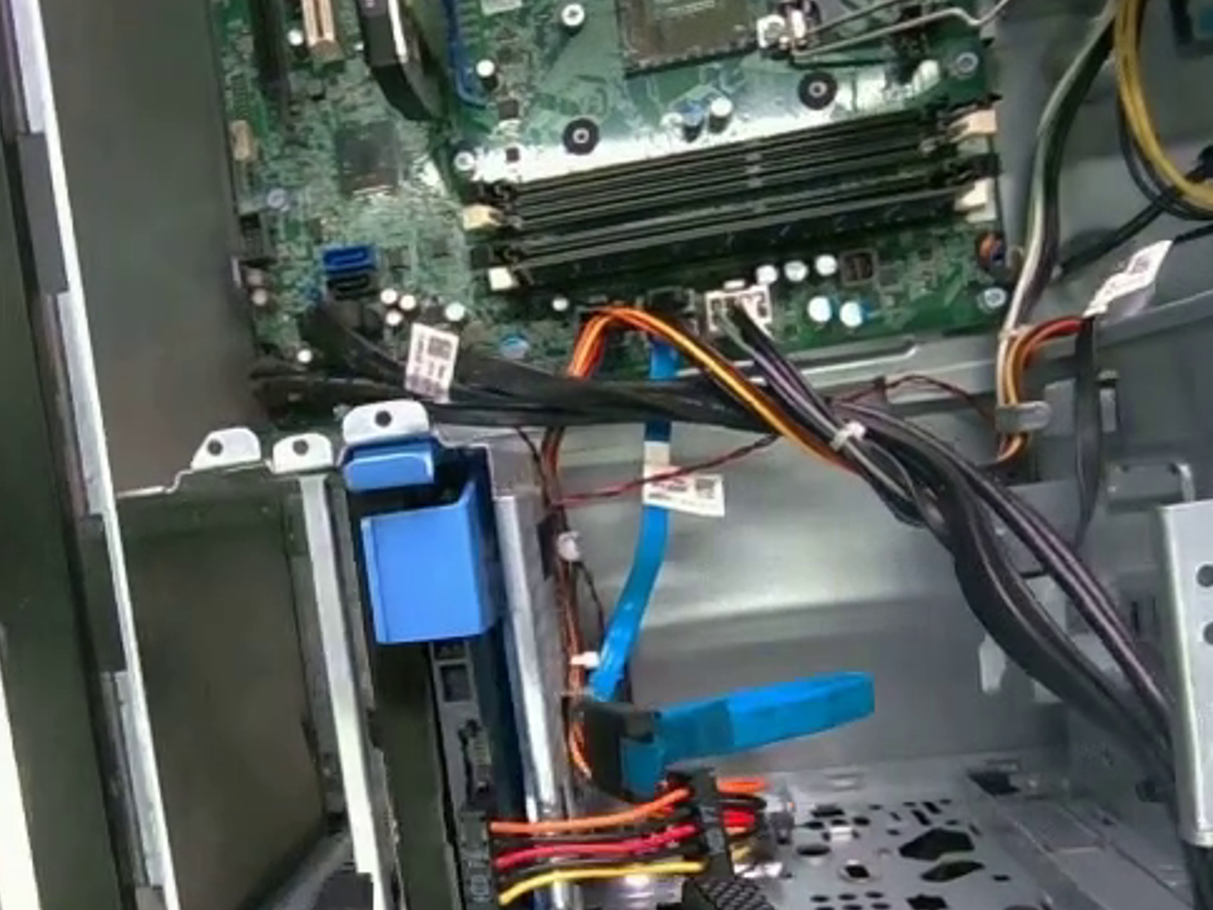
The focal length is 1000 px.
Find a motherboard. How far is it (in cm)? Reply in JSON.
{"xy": [510, 126], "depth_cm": 33.2}
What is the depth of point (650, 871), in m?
0.20
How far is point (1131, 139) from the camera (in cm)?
28.0
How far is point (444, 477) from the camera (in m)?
0.21
